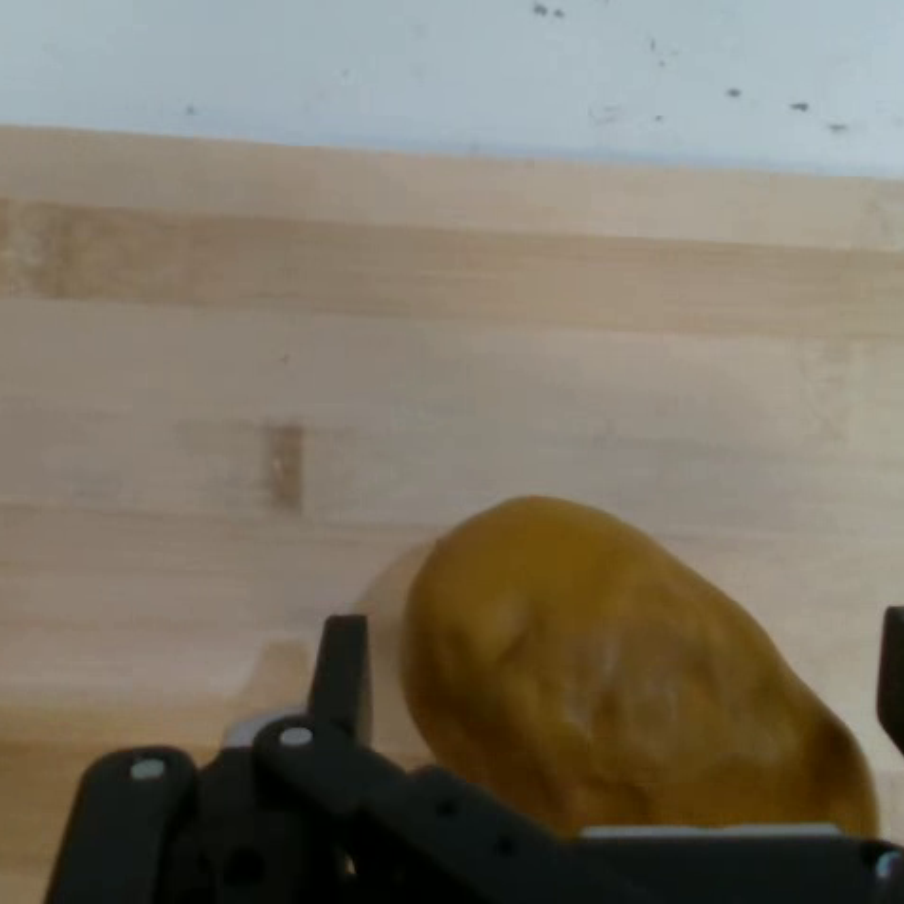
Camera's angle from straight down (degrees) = 19
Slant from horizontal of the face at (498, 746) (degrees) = 59
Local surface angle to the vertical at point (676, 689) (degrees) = 86
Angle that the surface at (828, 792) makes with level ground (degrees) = 23
